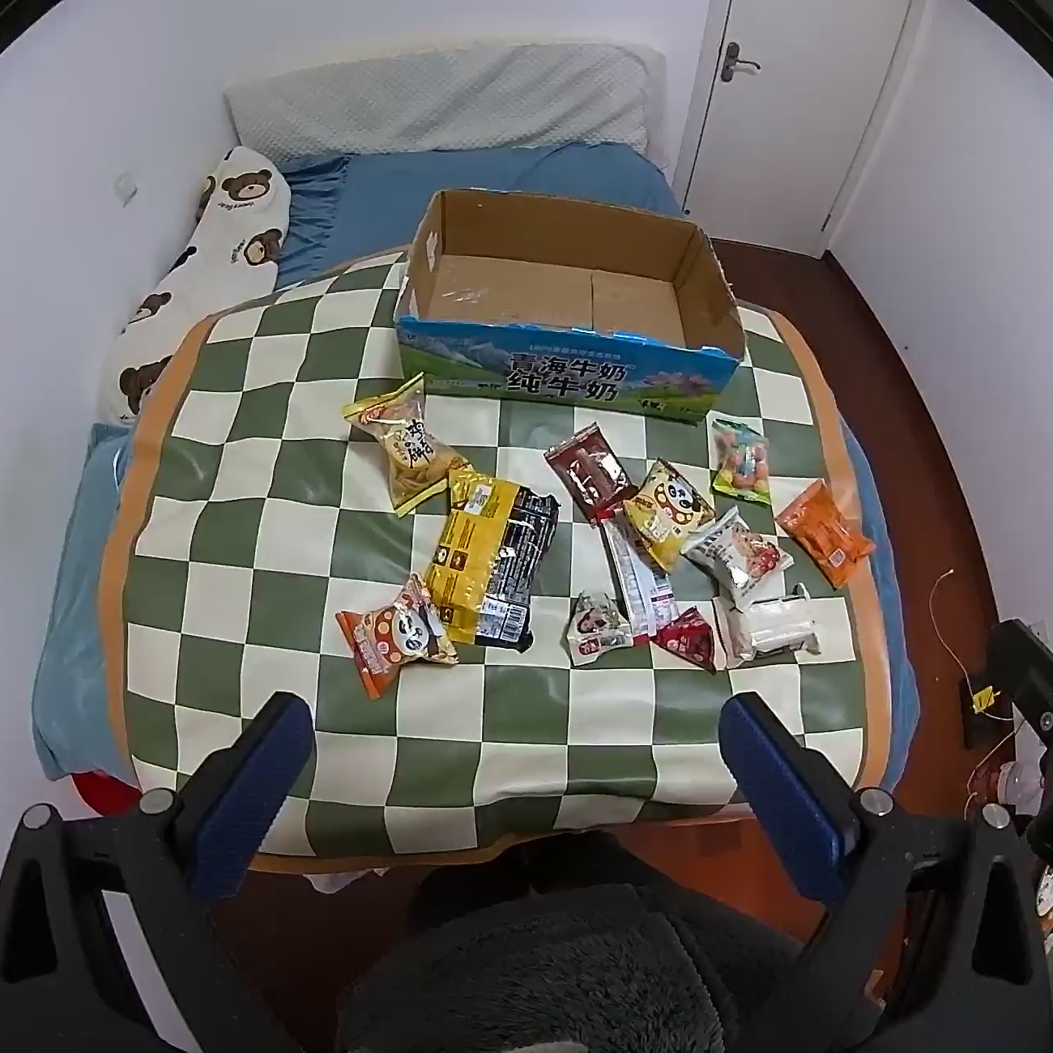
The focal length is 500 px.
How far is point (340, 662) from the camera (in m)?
0.449
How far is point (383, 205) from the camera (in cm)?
118.0
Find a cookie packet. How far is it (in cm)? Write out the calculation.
Position in the image: (421, 462)
Edges: (382, 394), (432, 494)
Size in the image = √((432 − 382)² + (494 − 394)²) = 112 px
Physical size ≈ 11.3 cm
Depth = focal length × physical size ÷ size in the image = 500 × 11.3 ÷ 112 = 50.4 cm
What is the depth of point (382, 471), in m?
0.502
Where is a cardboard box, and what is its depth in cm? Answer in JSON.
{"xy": [543, 297], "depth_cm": 56.4}
